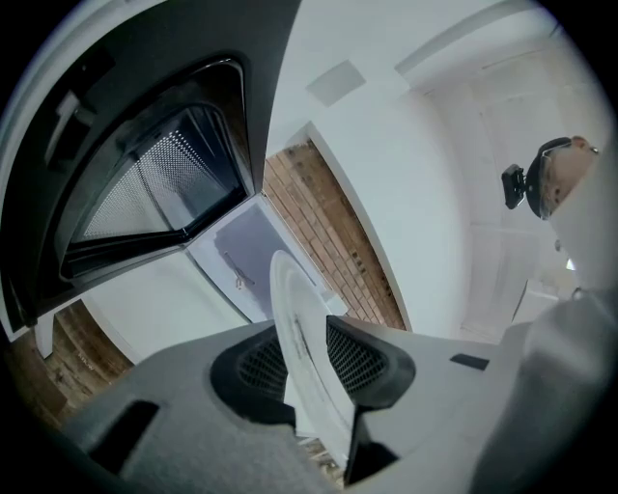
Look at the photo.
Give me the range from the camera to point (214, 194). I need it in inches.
8.1
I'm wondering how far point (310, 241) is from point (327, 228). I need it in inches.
5.0
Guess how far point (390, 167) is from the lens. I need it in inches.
28.2
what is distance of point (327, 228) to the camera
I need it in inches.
31.7
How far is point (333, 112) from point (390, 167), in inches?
17.0
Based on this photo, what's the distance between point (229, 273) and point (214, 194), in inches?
9.9
